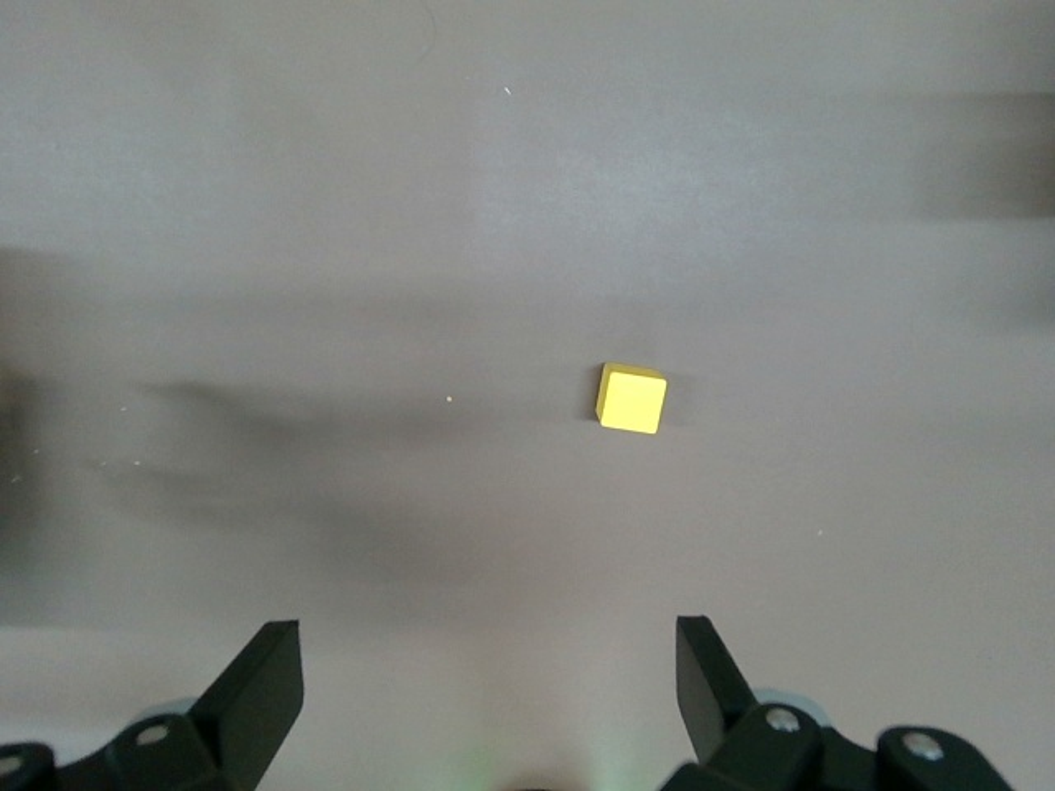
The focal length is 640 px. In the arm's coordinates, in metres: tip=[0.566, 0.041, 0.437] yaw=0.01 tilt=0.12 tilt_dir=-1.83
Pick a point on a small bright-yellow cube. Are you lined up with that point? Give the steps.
Small bright-yellow cube: at (632, 394)
Going straight down, the gripper lands at: (530, 353)
Gap right in the picture ≈ 0.090 m
Gap up in the picture ≈ -0.030 m
Picture right, in the arm's axes = (cos(yaw), sin(yaw)) = (cos(0.01), sin(0.01)) = (1.000, 0.010)
Picture up, in the arm's axes = (-sin(yaw), cos(yaw)) = (-0.010, 1.000)
Move = gap right × picture right + gap up × picture up = 0.090 × (1.000, 0.010) + (-0.030) × (-0.010, 1.000) = (0.090, -0.029) m
Target = tip + move = (0.566, 0.041) + (0.090, -0.029) = (0.656, 0.012) m
Distance to move = √(0.090² + (-0.029)²) = 0.095 m
Lined up (within 0.02 m)? 0.095 ≥ 0.02, so no
